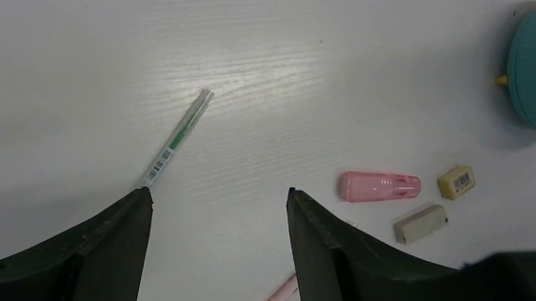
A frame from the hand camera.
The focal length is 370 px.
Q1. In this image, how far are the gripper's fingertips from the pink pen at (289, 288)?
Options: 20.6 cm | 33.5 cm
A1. 20.6 cm

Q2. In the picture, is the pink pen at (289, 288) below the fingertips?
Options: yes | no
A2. yes

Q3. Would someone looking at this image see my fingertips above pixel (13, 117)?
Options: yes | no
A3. no

